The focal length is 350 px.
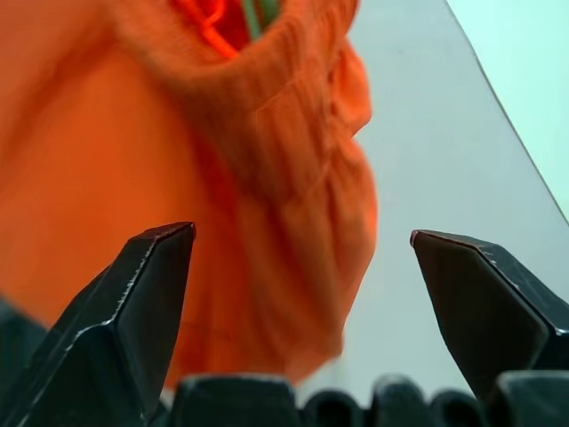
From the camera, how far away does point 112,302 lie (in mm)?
63

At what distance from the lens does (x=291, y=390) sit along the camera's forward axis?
0.193 feet

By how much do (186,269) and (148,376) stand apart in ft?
0.100

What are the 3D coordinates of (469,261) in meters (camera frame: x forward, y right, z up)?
(0.079, 0.043, -0.011)

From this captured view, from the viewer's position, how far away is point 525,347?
0.208ft

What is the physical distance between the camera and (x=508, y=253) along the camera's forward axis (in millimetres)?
77

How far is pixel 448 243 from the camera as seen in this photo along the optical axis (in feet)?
0.290

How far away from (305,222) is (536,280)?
0.056m

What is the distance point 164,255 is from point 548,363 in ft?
0.256

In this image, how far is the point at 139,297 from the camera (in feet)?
0.221

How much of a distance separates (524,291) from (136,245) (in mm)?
80

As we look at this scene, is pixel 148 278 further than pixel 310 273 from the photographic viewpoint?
No

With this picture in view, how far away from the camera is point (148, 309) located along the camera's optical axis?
0.071 m

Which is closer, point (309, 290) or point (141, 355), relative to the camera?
point (141, 355)

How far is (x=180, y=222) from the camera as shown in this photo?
0.093 m

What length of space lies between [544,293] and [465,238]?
2.5 centimetres

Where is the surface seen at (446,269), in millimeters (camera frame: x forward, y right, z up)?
(89, 42, -14)

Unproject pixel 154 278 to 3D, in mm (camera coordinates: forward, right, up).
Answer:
(74, -27, -14)

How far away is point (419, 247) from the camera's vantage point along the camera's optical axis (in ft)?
0.339
